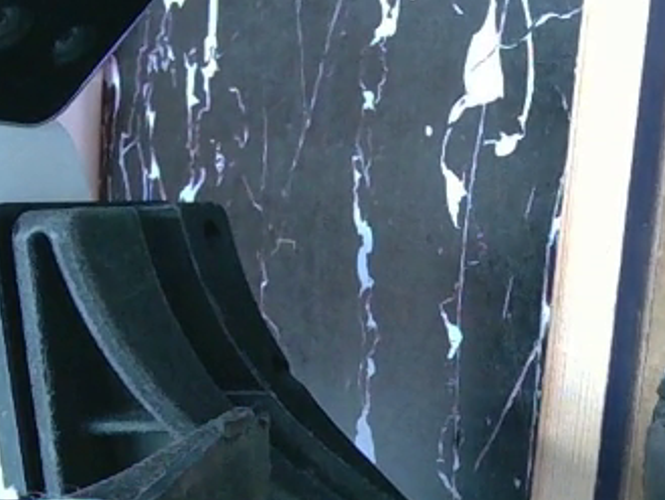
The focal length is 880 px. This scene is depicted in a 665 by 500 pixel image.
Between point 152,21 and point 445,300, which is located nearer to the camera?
point 445,300

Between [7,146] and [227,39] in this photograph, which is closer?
[7,146]

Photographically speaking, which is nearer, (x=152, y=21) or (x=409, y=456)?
(x=409, y=456)

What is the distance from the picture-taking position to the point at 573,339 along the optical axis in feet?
0.511

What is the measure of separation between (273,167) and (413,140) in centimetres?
6.9

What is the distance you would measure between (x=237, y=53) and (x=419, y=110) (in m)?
0.102

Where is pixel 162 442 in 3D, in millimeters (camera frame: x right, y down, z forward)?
(-28, 33, 154)

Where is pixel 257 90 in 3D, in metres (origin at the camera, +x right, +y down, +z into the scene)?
(-0.022, -0.049, 0.288)

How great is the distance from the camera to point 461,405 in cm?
19.9

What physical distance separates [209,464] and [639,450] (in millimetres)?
75

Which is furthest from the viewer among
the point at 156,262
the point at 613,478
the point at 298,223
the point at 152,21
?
the point at 152,21

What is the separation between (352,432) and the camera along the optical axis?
23.6 centimetres

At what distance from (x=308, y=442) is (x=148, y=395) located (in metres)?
0.036

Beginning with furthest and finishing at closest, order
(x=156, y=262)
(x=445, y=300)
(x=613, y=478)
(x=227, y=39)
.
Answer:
(x=227, y=39) > (x=445, y=300) > (x=156, y=262) > (x=613, y=478)

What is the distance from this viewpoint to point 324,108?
0.838 feet

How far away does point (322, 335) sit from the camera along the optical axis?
9.88 inches

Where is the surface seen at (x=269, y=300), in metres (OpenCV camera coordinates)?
(-0.018, 0.016, 0.277)

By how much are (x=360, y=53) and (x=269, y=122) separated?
5.0cm

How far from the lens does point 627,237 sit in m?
0.148

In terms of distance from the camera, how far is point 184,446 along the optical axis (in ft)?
0.414

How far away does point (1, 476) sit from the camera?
155 mm

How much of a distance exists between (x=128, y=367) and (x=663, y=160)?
9.6 centimetres

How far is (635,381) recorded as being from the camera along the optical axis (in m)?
0.148
